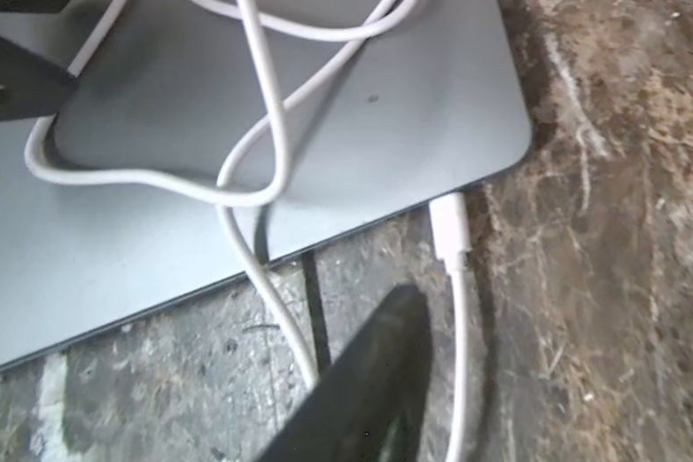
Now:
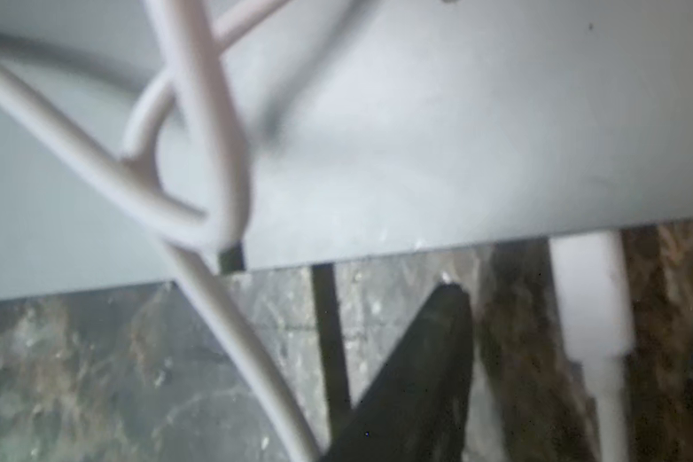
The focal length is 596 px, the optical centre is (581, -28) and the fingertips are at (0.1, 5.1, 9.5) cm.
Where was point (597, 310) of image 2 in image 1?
[451, 231]
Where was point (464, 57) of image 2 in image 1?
[380, 126]
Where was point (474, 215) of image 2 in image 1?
[392, 199]
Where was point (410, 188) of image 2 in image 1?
[358, 194]
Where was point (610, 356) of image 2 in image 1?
[458, 252]
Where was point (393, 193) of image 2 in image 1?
[349, 199]
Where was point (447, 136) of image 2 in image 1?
[375, 165]
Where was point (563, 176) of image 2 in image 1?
[431, 170]
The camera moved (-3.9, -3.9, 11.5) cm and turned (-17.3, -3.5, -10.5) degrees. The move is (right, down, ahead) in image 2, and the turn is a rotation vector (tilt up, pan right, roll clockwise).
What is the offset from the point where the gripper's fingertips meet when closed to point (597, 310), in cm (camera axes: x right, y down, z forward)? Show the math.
Match in image 1: (451, 231)
Lens distortion: small
Corrected for the turn = (451, 231) rotated by (17.3, 3.5, 10.5) degrees = (471, 14)
Parallax in y = 14 - 310 = -296 px
Pixels from centre = 14 - (-28) = 42 px
Depth = (focal length * move down - pixels from centre * move ahead) / parallax = (596 * (-3.9) - 42 * 11.5) / (-296) = (-2324.4 - 483) / (-296) = -2807.4 / (-296) = 9.5 cm
Right of the camera: about 0.3 cm
Down from the camera: about 5.0 cm
From the fingertips = (right, down, depth) - fingertips = (0.3, 5.0, 9.5) - (0.1, 5.1, 9.5) = (0.2, -0.1, 0.0) cm
Between the fingers? yes
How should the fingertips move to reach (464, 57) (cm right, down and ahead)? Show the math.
Match in image 1: (380, 126)
Lens distortion: small, but non-square pixels can throw off triangulation
Depth by eye: about 9.7 cm
Right of the camera = (x - centre x) * depth / focal length = (464 - 581) * 9.7 / 596 = -1.9 cm
Down from the camera = (y - centre y) * depth / focal length = (57 - (-28)) * 9.7 / 596 = 1.4 cm
From the fingertips = (right, down, depth) - fingertips = (-1.9, 1.4, 9.7) - (0.1, 5.1, 9.5) = (-2.0, -3.7, 0.2) cm
Between the fingers? no
